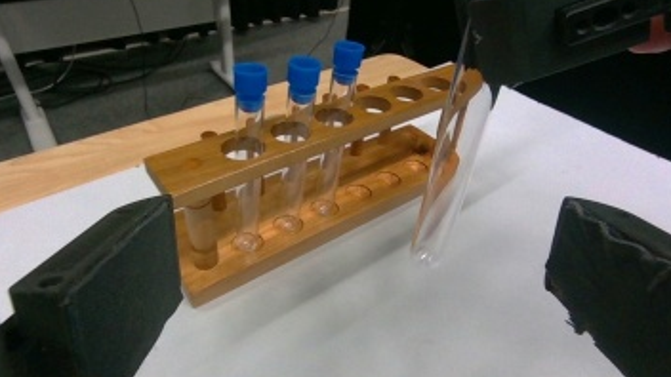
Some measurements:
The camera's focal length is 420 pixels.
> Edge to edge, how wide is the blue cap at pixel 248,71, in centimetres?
1.4
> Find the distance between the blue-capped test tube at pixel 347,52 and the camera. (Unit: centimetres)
21.8
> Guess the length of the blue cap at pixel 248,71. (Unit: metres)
0.022
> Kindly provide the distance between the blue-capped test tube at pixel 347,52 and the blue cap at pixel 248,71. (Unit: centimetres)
5.6
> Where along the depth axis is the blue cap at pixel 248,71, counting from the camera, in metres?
0.194
